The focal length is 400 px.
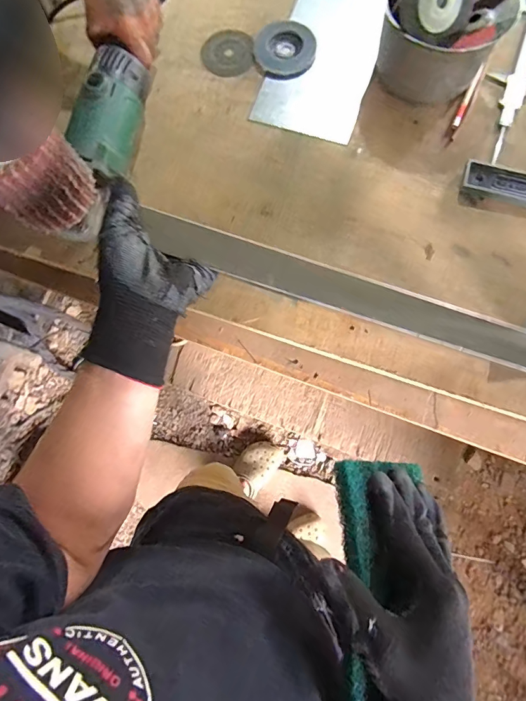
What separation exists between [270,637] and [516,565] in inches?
51.36

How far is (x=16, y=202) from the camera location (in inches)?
15.96

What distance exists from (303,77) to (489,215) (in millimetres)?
352

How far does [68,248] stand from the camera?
554 mm

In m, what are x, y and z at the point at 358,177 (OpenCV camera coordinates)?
(0.137, -0.248, 0.567)

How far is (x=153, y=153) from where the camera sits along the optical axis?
0.59 m

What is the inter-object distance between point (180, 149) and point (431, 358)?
0.47 meters

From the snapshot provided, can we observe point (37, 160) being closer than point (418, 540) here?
No

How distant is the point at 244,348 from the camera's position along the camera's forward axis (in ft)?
1.89

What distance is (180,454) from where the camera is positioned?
4.312 ft

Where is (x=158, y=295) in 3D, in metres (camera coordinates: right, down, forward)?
(-0.084, -0.044, 0.316)

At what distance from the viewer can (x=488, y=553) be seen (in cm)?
124.1

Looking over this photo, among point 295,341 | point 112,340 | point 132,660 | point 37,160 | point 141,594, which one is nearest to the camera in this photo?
point 132,660

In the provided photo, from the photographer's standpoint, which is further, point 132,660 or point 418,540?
point 418,540

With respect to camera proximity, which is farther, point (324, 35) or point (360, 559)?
point (324, 35)

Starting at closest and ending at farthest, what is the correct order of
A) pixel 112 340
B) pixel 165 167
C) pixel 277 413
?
pixel 112 340 → pixel 165 167 → pixel 277 413

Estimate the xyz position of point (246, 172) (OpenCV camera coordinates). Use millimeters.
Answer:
(-24, -263, 583)

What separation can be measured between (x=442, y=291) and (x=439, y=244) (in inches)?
2.76

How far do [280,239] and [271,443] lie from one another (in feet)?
2.87

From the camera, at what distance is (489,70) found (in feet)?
1.95

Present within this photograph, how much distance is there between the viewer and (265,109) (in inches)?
23.48

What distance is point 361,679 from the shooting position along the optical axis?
0.882 feet

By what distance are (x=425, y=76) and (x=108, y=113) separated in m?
0.44
